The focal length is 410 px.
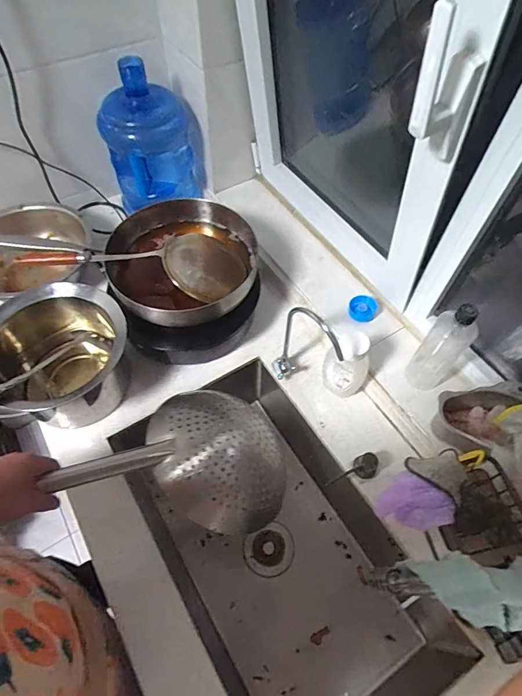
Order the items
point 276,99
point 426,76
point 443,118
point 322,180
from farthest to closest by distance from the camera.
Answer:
point 322,180 > point 276,99 > point 443,118 > point 426,76

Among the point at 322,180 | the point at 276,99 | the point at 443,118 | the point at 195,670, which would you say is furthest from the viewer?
the point at 322,180

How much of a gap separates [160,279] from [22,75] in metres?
0.594

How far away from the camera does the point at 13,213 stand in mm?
1038

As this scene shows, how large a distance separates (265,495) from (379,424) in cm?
28.1

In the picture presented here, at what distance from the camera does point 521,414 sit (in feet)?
2.208

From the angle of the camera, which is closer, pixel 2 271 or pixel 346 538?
pixel 346 538

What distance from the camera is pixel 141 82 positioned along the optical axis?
2.985ft

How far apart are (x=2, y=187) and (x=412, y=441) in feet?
3.640

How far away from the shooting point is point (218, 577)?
34.07 inches

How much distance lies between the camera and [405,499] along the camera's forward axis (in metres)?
0.585

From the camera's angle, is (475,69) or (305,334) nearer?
(475,69)

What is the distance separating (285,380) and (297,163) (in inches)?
25.08

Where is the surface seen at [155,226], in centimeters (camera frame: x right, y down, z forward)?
(-24.5, -28.1, 95.2)

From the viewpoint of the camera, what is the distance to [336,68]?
1072 millimetres

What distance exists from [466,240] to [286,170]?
55.6 cm

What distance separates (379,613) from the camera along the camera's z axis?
829 mm

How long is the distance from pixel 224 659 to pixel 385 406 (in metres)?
0.534

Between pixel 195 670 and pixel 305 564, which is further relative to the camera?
pixel 305 564

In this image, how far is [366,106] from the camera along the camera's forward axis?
3.987ft

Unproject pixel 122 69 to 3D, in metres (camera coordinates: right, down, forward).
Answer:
(-0.296, -0.594, 0.876)

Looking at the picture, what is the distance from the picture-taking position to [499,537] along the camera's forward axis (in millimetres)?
568

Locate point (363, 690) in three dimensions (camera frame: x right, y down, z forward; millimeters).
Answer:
(192, 642, 771)
